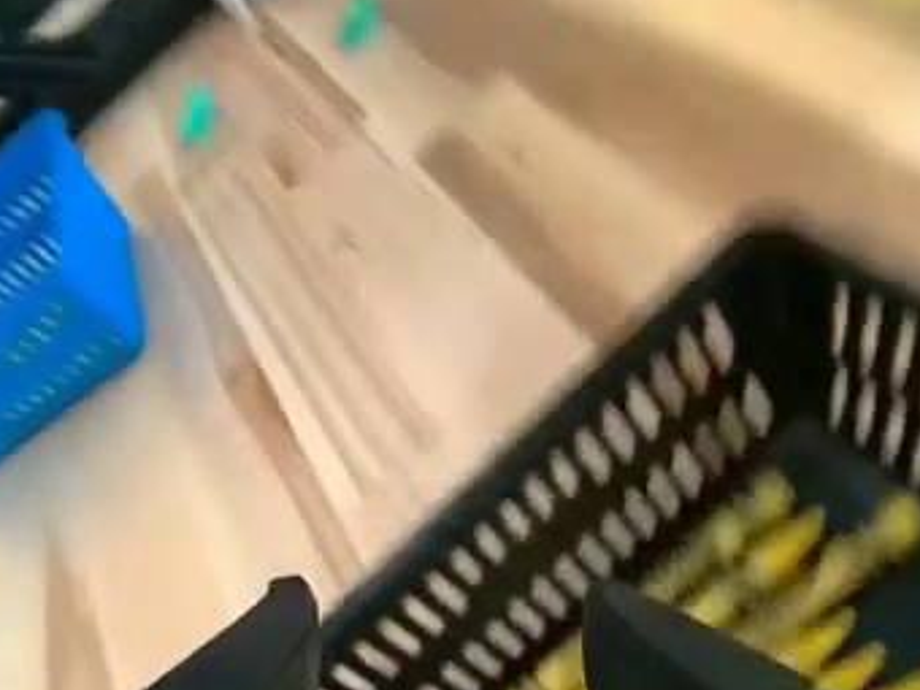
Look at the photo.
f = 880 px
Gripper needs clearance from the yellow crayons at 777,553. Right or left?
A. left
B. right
A
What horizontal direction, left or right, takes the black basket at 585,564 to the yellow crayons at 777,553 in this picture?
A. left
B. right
B
